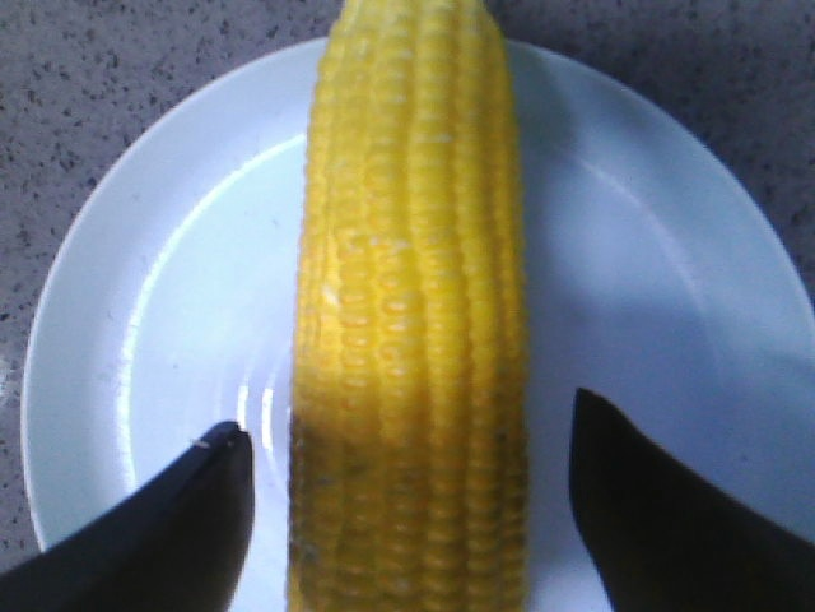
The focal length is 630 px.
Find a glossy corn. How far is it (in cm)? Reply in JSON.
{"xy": [409, 478], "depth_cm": 10.8}
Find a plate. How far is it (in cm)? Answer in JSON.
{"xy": [669, 302], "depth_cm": 14.4}
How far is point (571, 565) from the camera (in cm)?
15.2
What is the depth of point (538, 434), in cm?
15.4
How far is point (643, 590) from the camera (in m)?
0.090
